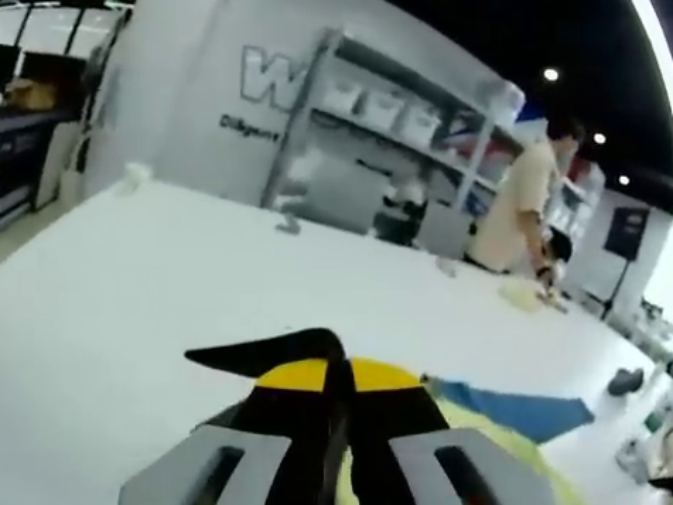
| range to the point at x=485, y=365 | 1.8 ft |
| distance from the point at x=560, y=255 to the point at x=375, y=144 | 6.3 ft |
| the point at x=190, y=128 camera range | 7.1 ft |
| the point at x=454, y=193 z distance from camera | 10.5 ft |
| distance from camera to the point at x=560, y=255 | 6.0 ft |
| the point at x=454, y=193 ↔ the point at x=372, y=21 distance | 6.7 ft |
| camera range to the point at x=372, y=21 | 7.1 ft |
